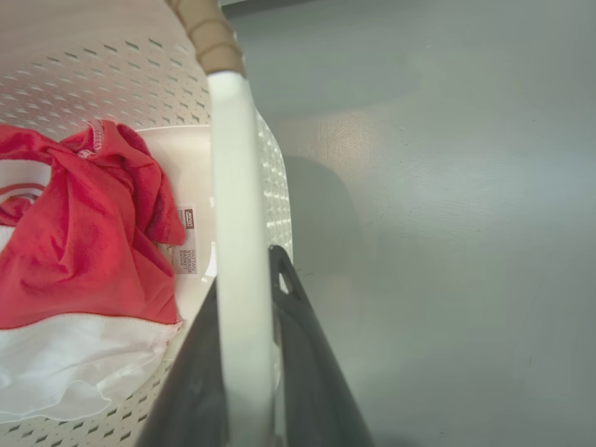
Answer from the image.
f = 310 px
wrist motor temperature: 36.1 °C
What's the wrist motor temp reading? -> The wrist motor is at 36.1 °C.
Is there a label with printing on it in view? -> Yes, a small printed one.
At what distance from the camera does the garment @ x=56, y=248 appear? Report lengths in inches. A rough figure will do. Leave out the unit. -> 6
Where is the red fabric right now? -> The red fabric is inside the white perforated basket.
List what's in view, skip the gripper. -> Perforated basket, red and white cloth, grey surface
